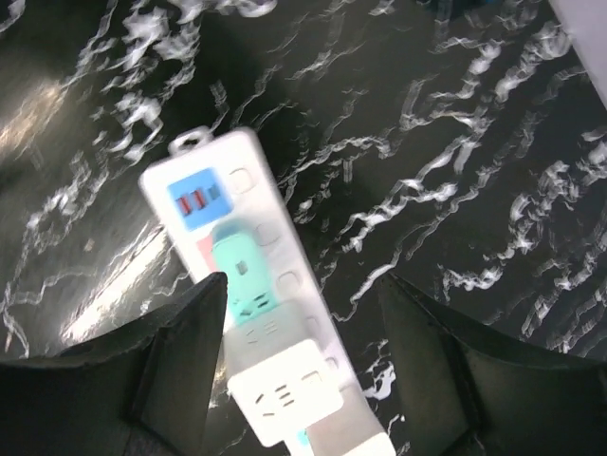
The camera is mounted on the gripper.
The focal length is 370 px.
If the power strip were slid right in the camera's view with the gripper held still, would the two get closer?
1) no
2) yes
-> 2)
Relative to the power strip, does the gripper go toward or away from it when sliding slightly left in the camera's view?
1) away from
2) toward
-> 2)
